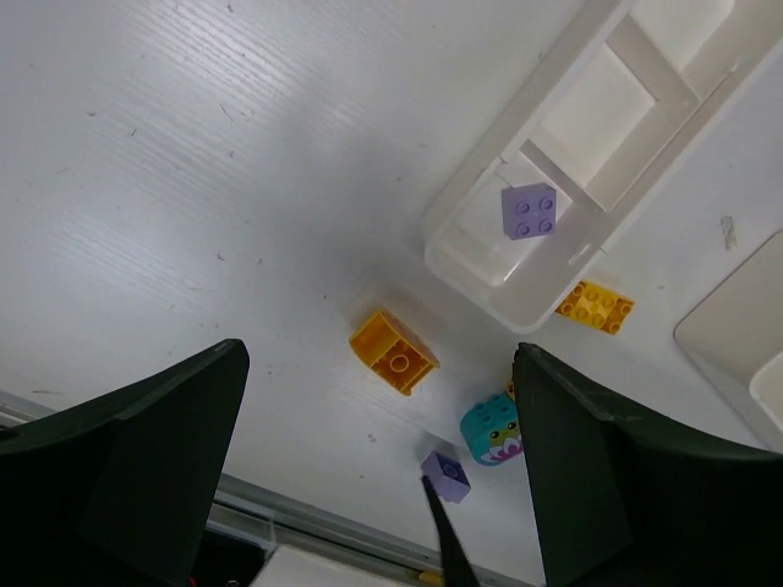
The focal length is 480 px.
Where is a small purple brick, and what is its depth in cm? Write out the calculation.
Position in the image: (531, 204)
Opposite edges: (503, 213), (556, 209)
Size in the image = √((556 - 503)² + (213 - 209)²) = 53 px
Physical size ≈ 3.5 cm
Distance from the camera = focal length × physical size / size in the image = 480 × 3.5 / 53 = 31.7 cm
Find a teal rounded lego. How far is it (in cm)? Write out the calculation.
Position in the image: (491, 424)
Opposite edges: (481, 404), (508, 459)
Size in the image = √((508 - 481)² + (459 - 404)²) = 61 px
Physical size ≈ 4.9 cm
Distance from the camera = focal length × physical size / size in the image = 480 × 4.9 / 61 = 38.6 cm
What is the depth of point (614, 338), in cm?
40.3
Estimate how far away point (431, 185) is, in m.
0.328
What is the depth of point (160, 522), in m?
0.100
